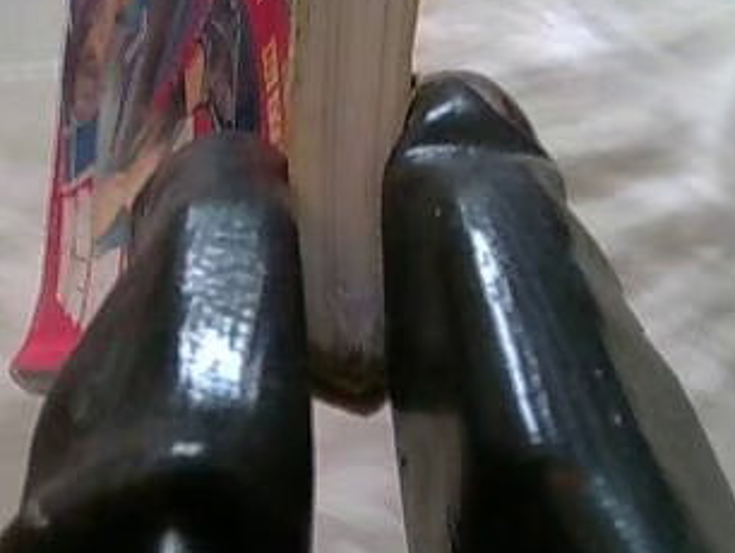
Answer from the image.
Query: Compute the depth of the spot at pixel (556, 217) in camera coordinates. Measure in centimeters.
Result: approx. 7.2 cm
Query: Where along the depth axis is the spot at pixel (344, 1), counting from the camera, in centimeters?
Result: approx. 7.7 cm
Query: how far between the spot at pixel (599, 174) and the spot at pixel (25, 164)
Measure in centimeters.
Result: approx. 28.9 cm
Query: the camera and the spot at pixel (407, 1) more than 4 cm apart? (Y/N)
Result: Y
